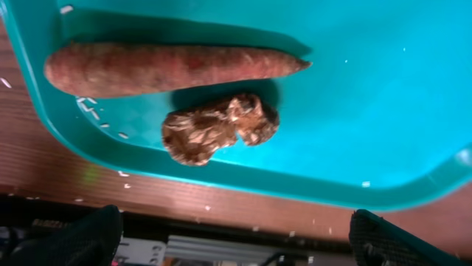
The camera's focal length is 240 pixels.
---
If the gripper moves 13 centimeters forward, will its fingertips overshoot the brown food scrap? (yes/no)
yes
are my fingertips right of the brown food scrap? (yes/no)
yes
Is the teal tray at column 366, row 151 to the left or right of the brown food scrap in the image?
right
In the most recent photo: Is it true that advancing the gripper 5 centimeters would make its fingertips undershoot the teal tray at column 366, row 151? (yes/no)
yes
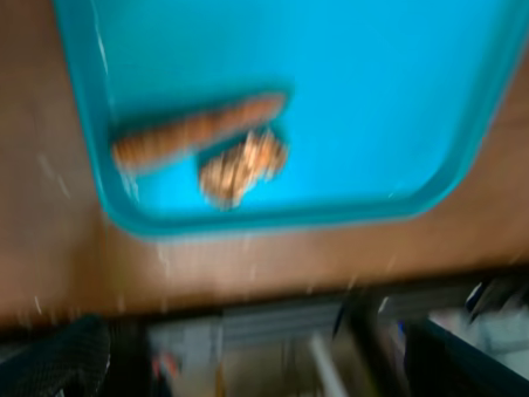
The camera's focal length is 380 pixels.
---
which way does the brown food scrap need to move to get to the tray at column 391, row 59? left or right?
right
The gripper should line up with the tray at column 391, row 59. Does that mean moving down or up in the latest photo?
up
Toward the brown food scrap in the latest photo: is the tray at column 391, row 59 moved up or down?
down
